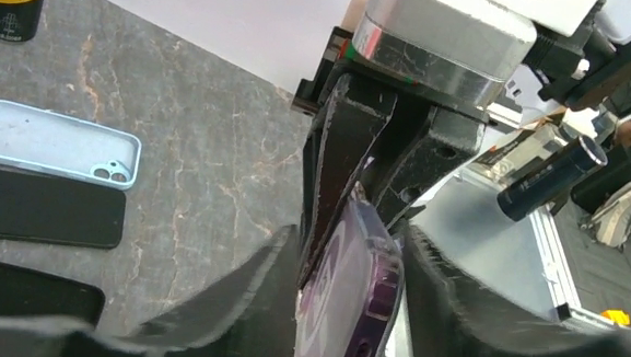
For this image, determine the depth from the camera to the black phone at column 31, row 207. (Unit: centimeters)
From the viewpoint of this photo, the black phone at column 31, row 207 is 47.7 cm away.

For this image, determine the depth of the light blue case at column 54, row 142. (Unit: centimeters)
From the viewpoint of this photo, the light blue case at column 54, row 142 is 53.0 cm away.

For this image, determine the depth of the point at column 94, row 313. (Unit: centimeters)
From the viewpoint of this photo, the point at column 94, row 313 is 45.4 cm away.

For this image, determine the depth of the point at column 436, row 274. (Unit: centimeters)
From the viewpoint of this photo, the point at column 436, row 274 is 9.7 cm away.

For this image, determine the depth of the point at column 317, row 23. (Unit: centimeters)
From the viewpoint of this photo, the point at column 317, row 23 is 75.3 cm away.

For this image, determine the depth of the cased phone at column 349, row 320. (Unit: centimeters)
From the viewpoint of this photo, the cased phone at column 349, row 320 is 12.5 cm away.

